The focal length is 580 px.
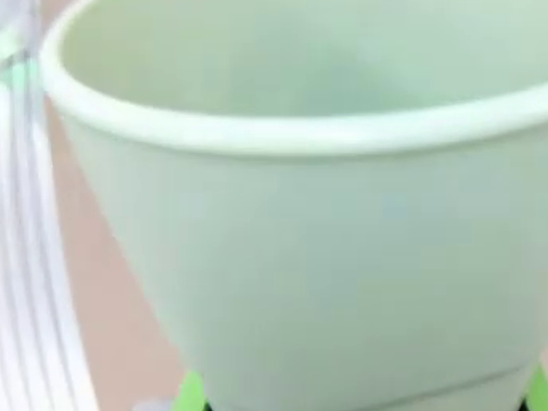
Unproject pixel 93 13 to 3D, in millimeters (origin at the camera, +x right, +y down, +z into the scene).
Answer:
(-30, -30, 86)

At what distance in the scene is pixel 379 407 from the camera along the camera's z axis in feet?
0.26

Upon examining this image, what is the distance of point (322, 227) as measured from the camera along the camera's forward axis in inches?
2.08

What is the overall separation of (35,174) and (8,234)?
85mm

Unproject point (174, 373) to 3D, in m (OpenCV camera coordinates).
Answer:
(-0.079, 0.131, 0.433)

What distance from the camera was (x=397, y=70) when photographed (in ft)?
0.37

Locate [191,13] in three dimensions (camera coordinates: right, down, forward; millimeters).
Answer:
(-16, -36, 103)

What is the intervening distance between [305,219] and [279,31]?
69 millimetres

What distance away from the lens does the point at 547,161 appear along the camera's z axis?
5.1 cm

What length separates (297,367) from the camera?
2.85 inches

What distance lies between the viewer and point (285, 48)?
0.11m

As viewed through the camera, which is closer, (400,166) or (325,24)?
(400,166)

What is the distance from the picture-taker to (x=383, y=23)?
0.354ft

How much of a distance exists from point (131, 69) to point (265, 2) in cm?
3.0

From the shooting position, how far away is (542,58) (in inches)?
3.39

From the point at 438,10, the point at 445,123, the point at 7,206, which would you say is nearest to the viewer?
the point at 445,123

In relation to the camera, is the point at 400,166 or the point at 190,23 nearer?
the point at 400,166

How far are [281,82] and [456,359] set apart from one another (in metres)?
0.07

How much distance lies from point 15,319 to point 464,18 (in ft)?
2.18

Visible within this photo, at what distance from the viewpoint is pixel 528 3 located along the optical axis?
0.09m

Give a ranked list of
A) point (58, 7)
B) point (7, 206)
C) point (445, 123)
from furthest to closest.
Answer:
point (7, 206) > point (58, 7) > point (445, 123)

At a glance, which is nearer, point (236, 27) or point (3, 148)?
point (236, 27)

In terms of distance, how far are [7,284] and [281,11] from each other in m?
0.65
